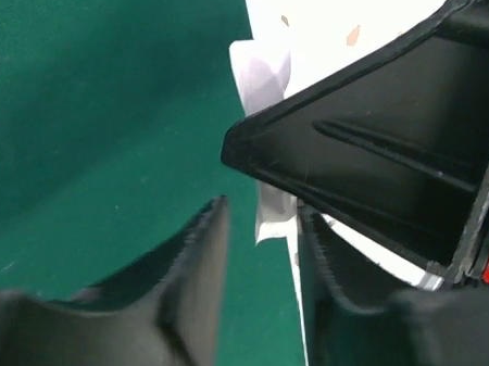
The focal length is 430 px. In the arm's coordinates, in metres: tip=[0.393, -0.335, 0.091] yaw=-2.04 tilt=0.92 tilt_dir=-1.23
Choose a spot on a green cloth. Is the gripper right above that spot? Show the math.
Green cloth: pixel (89, 7)
Where the gripper would land: (262, 200)
Error right in the picture ≈ -0.029 m
Error up in the picture ≈ 0.066 m
Picture right, in the arm's axes = (cos(yaw), sin(yaw)) = (cos(-2.04), sin(-2.04)) = (-0.452, -0.892)
Picture up, in the arm's axes = (-sin(yaw), cos(yaw)) = (0.892, -0.452)
Move = error right × picture right + error up × picture up = -0.029 × (-0.452, -0.892) + 0.066 × (0.892, -0.452) = (0.072, -0.004) m
Target = tip + move = (0.393, -0.335) + (0.072, -0.004) = (0.465, -0.339) m
Distance to move = √(0.072² + (-0.004)²) = 0.072 m
Lined up (within 0.02 m)? 0.072 ≥ 0.02, so no
